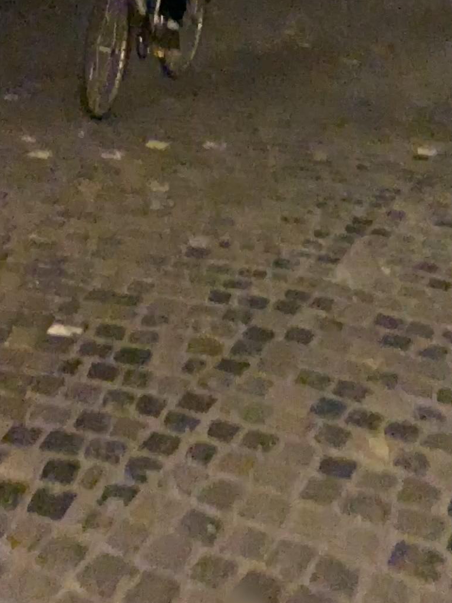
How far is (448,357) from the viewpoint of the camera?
8.47 ft

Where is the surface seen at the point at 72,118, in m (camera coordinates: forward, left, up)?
(4.62, 0.76, 0.90)

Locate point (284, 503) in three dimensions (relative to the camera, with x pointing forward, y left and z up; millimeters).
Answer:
(1979, -124, -424)

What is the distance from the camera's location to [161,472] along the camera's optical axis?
81.2 inches

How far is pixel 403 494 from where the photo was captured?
2020mm

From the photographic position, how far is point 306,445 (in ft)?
7.13

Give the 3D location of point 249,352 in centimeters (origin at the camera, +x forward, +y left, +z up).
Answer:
(255, -6, -14)

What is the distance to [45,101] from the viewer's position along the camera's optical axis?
4905 millimetres

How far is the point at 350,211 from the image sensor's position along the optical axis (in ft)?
11.8

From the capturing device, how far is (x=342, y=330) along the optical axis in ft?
8.83

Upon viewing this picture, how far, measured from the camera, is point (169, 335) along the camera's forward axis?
2.62 meters

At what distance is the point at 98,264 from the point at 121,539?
1.32 m

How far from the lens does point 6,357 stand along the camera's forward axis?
2475mm
